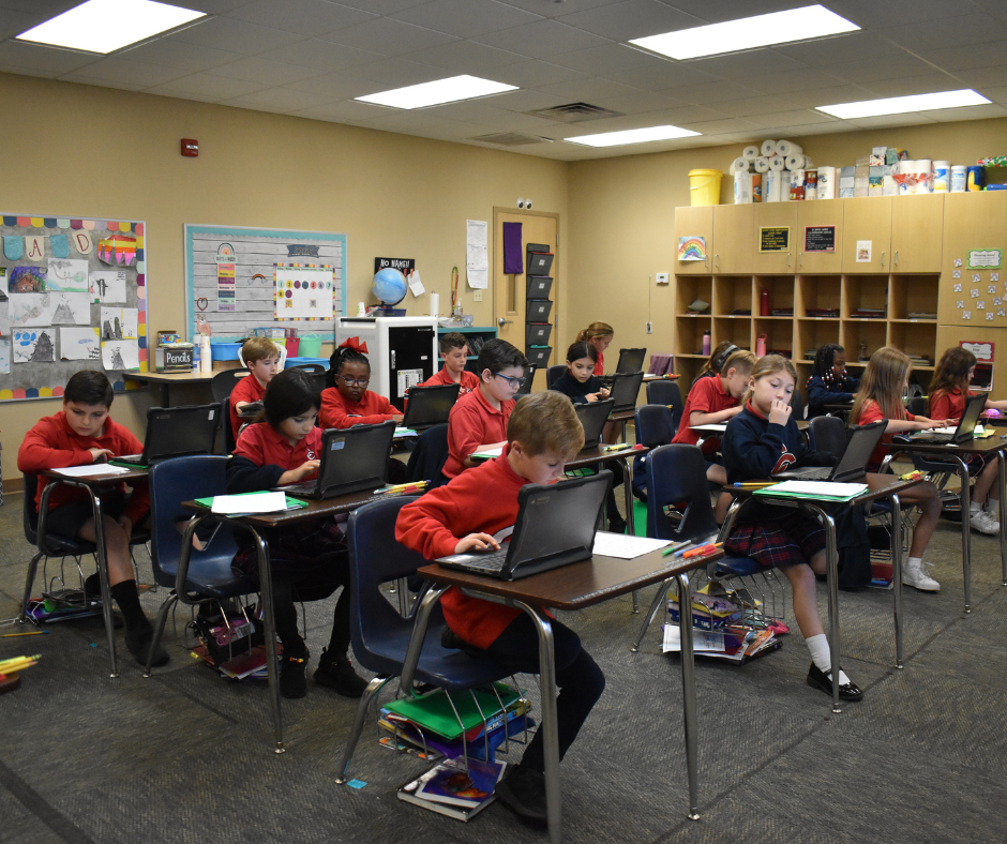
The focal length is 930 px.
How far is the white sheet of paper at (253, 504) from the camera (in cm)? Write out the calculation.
Opposite edges: (210, 506), (286, 500)
Real span ~ 23.2 cm
Span in pixels = sqrt((286 - 210)**2 + (506 - 500)**2) = 76 px
Distance = focal length * real span / span in pixels = 930 * 23.2 / 76 = 283.9 cm
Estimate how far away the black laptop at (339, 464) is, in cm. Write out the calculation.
Opposite edges: (283, 488), (386, 472)
Real span ~ 34.2 cm
Span in pixels = sqrt((386 - 283)**2 + (488 - 472)**2) = 104 px
Distance = focal length * real span / span in pixels = 930 * 34.2 / 104 = 305.8 cm
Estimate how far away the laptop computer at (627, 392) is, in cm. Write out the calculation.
Opposite edges: (639, 371), (631, 414)
Real span ~ 29.8 cm
Span in pixels = sqrt((639 - 631)**2 + (414 - 371)**2) = 44 px
Distance = focal length * real span / span in pixels = 930 * 29.8 / 44 = 629.9 cm
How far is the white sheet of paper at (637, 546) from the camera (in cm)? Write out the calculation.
Opposite edges: (596, 533), (672, 542)
Real span ~ 19.9 cm
Span in pixels = sqrt((672 - 596)**2 + (542 - 533)**2) = 77 px
Distance = focal length * real span / span in pixels = 930 * 19.9 / 77 = 240.4 cm
